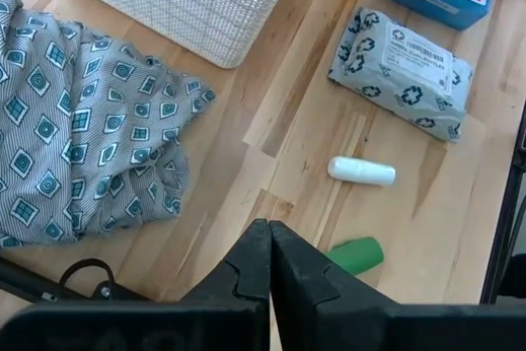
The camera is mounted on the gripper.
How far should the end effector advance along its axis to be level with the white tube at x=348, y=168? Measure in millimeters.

~268 mm.

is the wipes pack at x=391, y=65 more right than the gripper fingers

Yes.

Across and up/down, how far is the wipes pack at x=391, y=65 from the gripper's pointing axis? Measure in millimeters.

Right by 170 mm and up by 51 mm.

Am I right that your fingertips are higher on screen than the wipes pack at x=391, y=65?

No.

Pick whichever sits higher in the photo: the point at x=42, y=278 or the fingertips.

The fingertips.

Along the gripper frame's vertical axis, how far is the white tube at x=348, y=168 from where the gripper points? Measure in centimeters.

Down by 6.3 cm.

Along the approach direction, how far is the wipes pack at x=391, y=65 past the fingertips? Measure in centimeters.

~32.2 cm.

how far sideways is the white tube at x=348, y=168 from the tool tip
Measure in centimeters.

Right by 11.3 cm.

